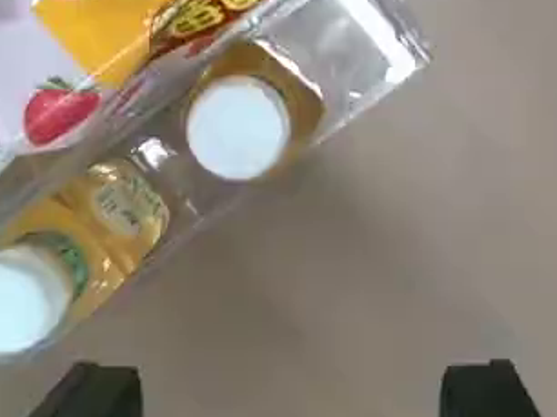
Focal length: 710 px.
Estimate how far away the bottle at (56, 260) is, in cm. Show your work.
Actual size ≈ 5.7 cm
Edges: (19, 218), (98, 306)
Size in pixels = √((98 - 19)² + (306 - 218)²) = 118 px
Distance = focal length · actual size / size in pixels = 710 · 5.7 / 118 = 34.3 cm
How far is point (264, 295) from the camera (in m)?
0.453
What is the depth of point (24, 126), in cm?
25.4
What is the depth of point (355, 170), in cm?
44.3
